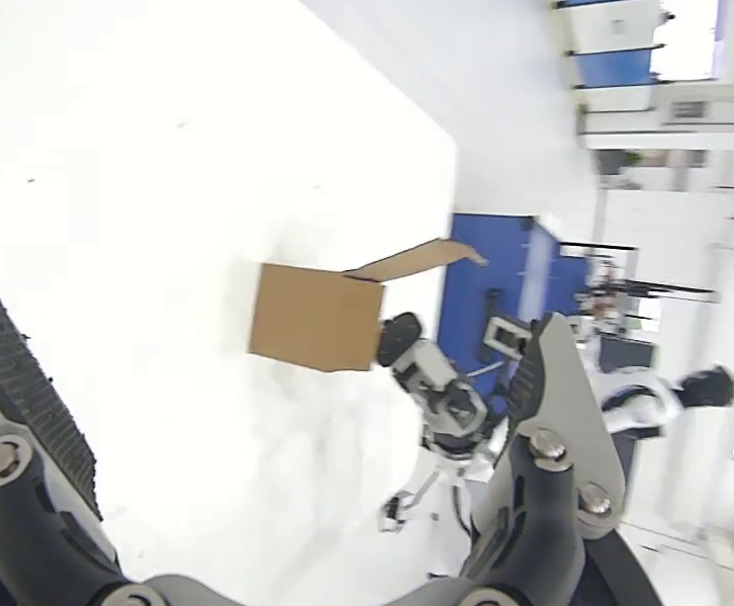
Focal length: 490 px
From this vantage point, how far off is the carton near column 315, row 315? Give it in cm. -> 40.2 centimetres
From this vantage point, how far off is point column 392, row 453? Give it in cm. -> 77.7 centimetres
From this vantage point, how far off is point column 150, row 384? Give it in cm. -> 31.8 centimetres
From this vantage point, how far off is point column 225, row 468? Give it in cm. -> 40.7 centimetres
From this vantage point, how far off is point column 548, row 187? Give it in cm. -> 579.2 centimetres
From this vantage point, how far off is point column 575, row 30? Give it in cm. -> 526.4 centimetres
